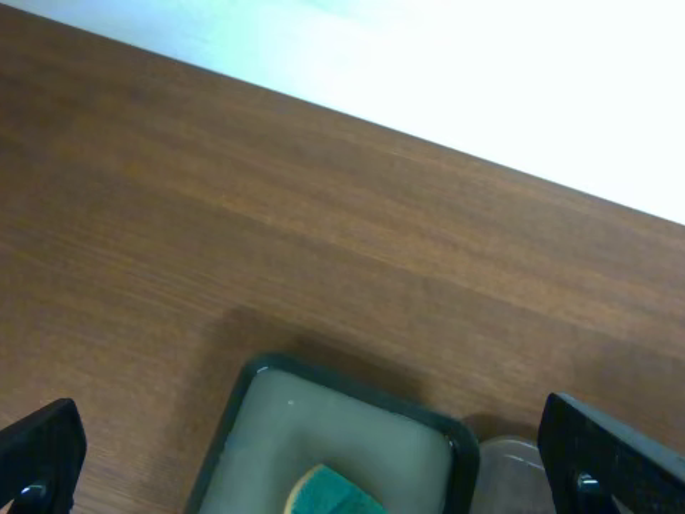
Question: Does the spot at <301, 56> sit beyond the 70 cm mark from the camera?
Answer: No.

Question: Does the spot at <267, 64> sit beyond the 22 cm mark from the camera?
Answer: Yes.

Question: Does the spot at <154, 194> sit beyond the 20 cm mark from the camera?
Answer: Yes.

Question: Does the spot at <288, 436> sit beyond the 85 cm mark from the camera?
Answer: No.

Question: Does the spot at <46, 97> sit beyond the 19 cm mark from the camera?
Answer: Yes.

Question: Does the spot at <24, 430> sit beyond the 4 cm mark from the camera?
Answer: Yes.

